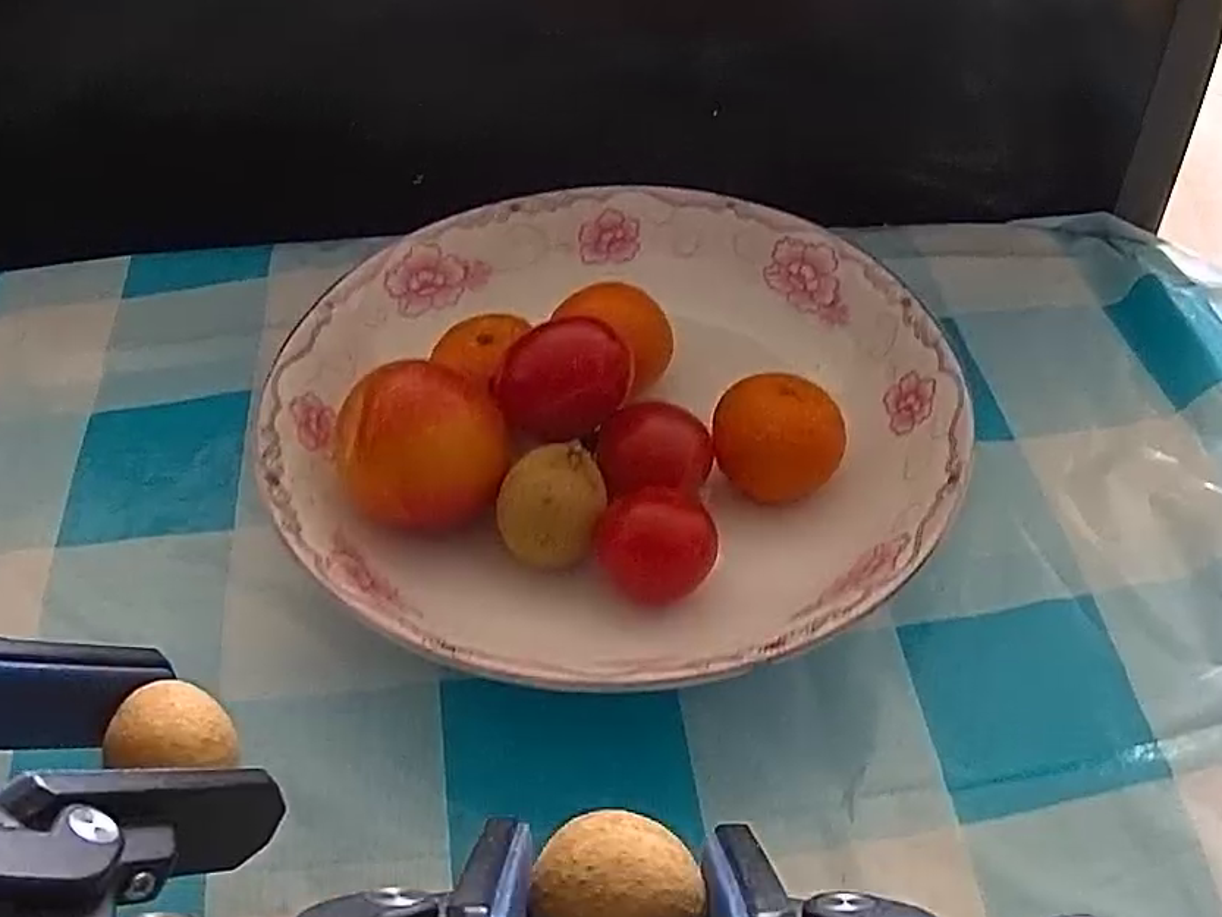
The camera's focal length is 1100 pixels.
Does a 4 centimetres opening suffice to grasp the cherry tomato at (653, 545) across its width?
Yes.
Which is farther from the spot the photo was taken from, the white floral plate or the blue-and-white checked plastic cloth?
The white floral plate.
How far is the blue-and-white checked plastic cloth at (1150, 697) located from the cherry tomato at (653, 545)? (Unit: centimetres)
~12.8 centimetres.
